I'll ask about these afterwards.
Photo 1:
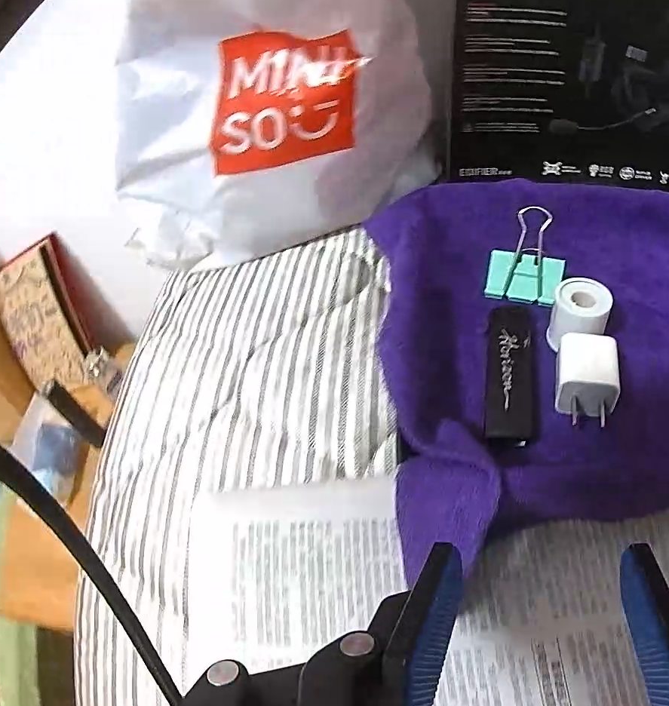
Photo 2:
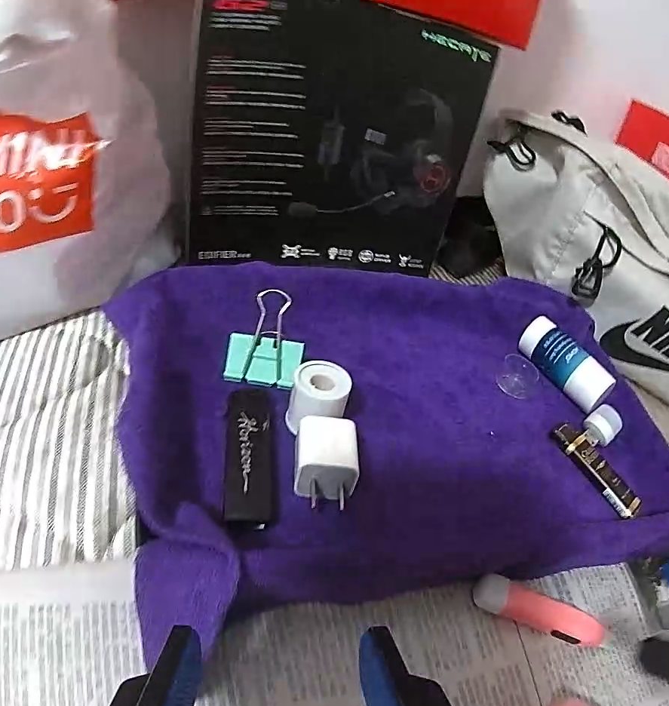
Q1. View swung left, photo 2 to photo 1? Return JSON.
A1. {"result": "yes"}

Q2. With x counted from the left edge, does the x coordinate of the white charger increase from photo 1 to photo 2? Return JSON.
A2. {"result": "no"}

